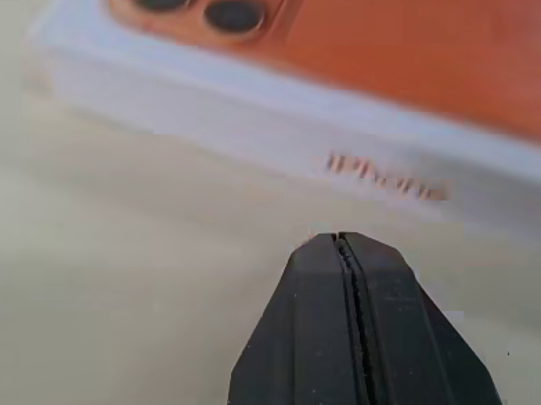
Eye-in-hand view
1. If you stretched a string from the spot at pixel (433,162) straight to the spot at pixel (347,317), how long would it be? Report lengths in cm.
roughly 6.1 centimeters
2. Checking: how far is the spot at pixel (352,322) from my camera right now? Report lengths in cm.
roughly 6.6 centimeters
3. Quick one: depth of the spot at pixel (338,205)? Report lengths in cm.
roughly 13.4 centimeters
